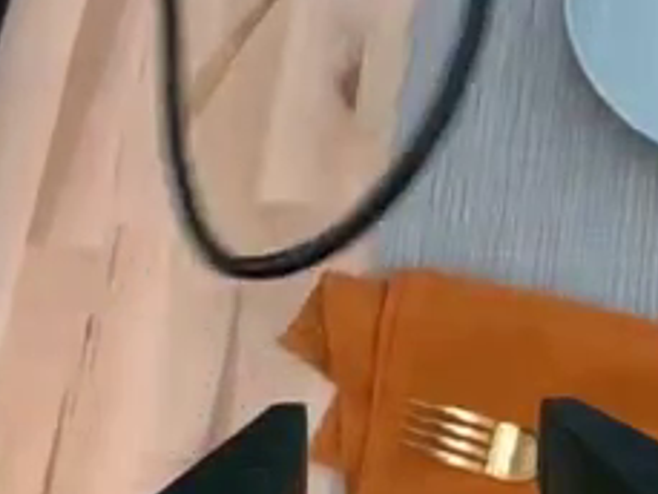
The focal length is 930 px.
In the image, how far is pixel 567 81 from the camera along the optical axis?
0.482 meters

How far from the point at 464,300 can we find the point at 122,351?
18.0cm

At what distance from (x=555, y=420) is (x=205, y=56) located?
46.3 cm

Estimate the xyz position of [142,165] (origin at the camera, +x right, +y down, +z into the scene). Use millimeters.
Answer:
(-104, -45, 520)

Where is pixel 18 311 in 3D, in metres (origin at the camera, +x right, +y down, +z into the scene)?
(-0.168, 0.035, 0.505)

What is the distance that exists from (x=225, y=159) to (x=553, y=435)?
16.69 inches

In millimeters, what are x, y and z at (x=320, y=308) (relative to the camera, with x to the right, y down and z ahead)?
(-4, 31, 461)

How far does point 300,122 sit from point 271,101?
2.2 centimetres

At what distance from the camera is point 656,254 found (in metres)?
0.442

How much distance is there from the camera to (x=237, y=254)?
0.490 meters

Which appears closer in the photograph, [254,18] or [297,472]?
[297,472]

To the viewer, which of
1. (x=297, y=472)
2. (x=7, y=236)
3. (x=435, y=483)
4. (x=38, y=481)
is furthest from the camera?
(x=7, y=236)

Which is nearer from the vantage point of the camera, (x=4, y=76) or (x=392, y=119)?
(x=392, y=119)

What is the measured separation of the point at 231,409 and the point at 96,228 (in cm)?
13.1

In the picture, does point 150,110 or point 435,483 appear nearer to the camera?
point 435,483

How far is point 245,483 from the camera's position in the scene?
0.081 metres

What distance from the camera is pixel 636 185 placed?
45.5 centimetres

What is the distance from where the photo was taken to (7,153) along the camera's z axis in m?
0.543

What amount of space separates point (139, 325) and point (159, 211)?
6.5 cm

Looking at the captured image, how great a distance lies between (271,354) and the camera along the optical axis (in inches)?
18.35

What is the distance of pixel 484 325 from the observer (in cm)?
43.2

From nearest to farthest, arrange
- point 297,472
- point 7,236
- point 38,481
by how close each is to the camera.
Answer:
point 297,472 → point 38,481 → point 7,236

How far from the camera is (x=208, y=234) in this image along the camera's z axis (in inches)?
19.49
